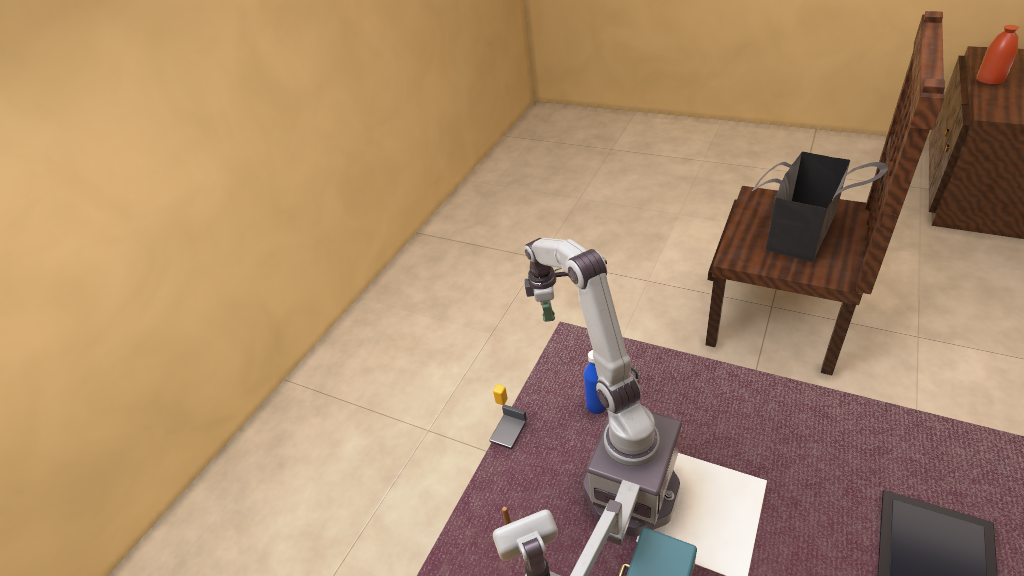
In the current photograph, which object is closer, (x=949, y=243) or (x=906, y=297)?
(x=906, y=297)

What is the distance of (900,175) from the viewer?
196.1 centimetres

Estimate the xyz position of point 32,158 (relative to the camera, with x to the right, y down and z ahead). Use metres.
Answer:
(-1.410, -0.381, 1.831)

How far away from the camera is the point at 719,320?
270.4 cm

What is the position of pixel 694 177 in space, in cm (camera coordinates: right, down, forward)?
(112.0, -67.8, 382.2)

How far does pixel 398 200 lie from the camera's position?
3.515m

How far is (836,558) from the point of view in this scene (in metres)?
1.389

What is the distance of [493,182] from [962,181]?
2.537 meters

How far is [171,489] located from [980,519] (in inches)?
106.33

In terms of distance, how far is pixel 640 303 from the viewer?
3.073 m

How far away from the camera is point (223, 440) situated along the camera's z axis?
2.721m

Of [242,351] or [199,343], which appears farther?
[242,351]

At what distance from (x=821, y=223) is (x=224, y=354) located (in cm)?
244.2

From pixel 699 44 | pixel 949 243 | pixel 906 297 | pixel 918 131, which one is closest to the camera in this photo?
pixel 918 131

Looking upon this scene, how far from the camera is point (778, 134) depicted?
4.068 m

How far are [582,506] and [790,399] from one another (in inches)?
25.79

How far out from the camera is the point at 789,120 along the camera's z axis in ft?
13.445

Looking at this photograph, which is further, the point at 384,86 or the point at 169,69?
the point at 384,86

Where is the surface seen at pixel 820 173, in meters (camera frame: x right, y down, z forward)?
(1.280, -0.475, 2.583)

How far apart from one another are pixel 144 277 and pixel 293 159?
2.689 ft

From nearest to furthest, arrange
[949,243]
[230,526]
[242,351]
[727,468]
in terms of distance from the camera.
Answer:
[727,468] → [230,526] → [242,351] → [949,243]

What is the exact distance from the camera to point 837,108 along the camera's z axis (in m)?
3.920

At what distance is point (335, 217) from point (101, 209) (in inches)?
44.80
